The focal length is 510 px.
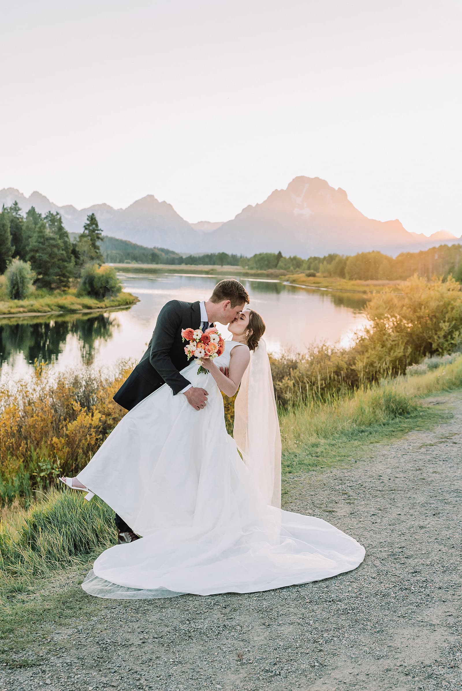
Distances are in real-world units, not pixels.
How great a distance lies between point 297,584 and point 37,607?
1.62 meters

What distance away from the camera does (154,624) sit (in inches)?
113

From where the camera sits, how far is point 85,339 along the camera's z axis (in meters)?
44.9

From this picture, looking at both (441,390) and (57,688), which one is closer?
(57,688)

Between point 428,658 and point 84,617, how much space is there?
188 cm

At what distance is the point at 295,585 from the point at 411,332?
569 inches

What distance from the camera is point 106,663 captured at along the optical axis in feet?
8.37

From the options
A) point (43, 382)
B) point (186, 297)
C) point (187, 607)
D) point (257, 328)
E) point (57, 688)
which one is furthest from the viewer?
point (186, 297)

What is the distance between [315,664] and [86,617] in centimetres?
133

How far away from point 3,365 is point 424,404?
91.5 ft

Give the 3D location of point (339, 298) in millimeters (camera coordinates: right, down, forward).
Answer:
(16400, -7075, 77562)

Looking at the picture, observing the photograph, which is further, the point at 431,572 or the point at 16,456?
the point at 16,456

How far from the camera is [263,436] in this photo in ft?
14.2

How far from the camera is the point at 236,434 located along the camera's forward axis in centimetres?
453

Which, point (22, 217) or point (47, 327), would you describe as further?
point (22, 217)

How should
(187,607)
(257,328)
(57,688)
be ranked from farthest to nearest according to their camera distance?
(257,328)
(187,607)
(57,688)

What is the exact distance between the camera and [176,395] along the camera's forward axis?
12.5 feet

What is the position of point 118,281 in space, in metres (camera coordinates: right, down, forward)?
(-15.47, -8.76, 70.38)

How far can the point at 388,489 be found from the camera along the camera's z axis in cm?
529

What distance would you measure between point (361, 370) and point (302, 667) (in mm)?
12316

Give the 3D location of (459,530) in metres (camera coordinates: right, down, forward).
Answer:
(1.88, 1.52, 4.21)

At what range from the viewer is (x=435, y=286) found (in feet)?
54.9

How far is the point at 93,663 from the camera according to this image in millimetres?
2557
